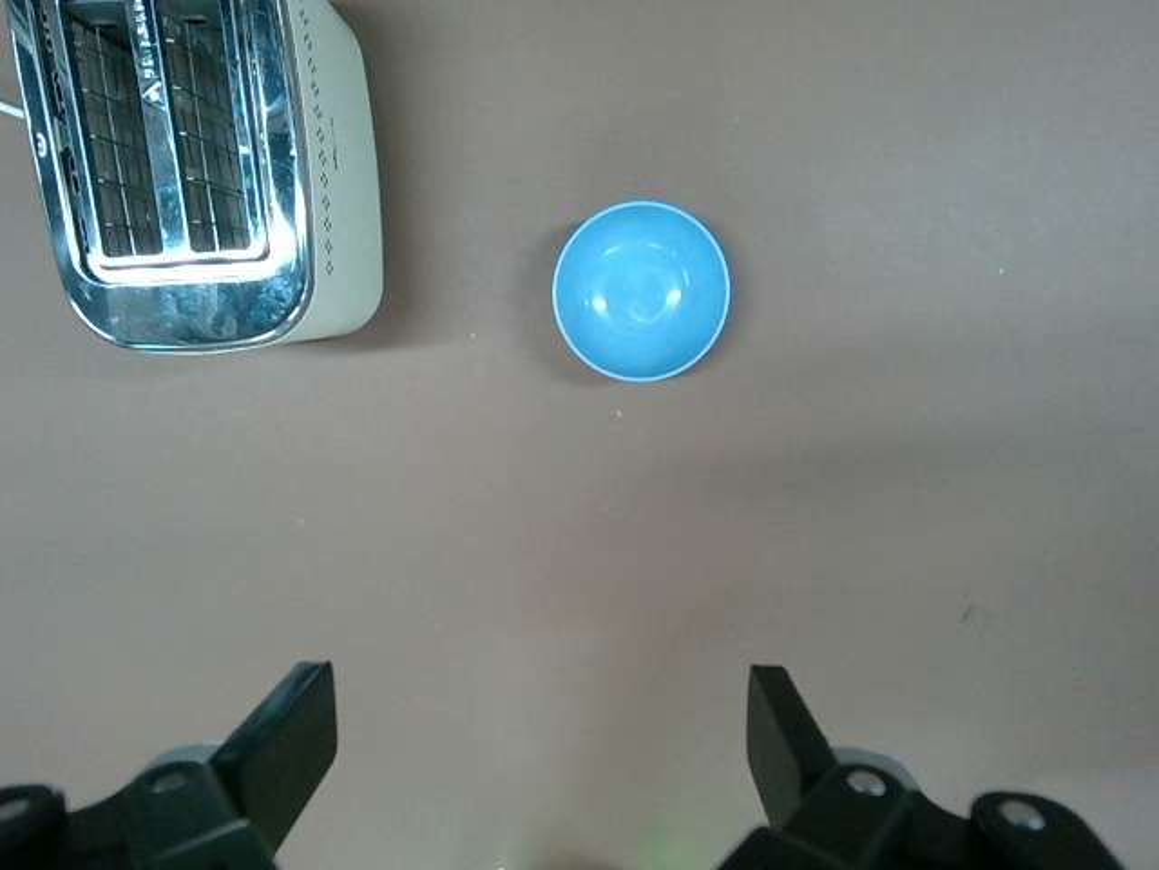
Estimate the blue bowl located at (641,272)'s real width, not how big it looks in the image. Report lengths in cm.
about 13.7cm

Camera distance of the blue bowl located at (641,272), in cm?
about 56.4cm

